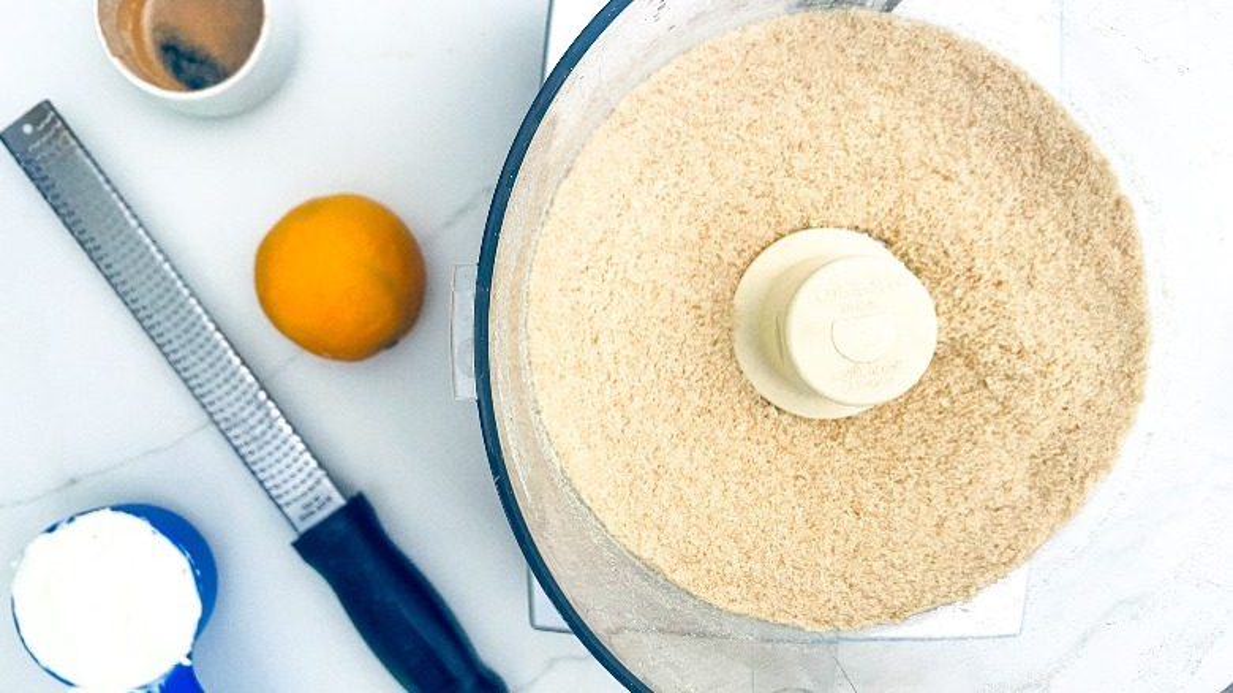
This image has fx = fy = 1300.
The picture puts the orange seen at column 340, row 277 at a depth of 0.502 m.
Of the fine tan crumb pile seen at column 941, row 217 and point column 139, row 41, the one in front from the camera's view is the fine tan crumb pile seen at column 941, row 217.
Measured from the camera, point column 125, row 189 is 0.554 m away.
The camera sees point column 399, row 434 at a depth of 0.558 m.
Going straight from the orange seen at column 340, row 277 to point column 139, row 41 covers 0.139 m.
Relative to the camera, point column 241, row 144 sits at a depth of 0.552 m.
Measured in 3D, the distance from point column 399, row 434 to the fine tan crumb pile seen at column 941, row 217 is 0.248 m.
